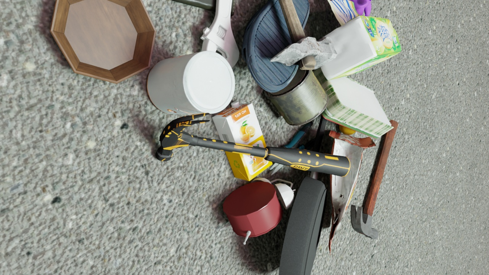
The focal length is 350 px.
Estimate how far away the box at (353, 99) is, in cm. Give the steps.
Endpoints: (313, 71), (392, 128)
Real size ≈ 20.3 cm
Apparent size = sqrt((392 - 313)^2 + (128 - 71)^2) = 97 px
Depth = focal length * real size / apparent size = 350 * 20.3 / 97 = 73.2 cm
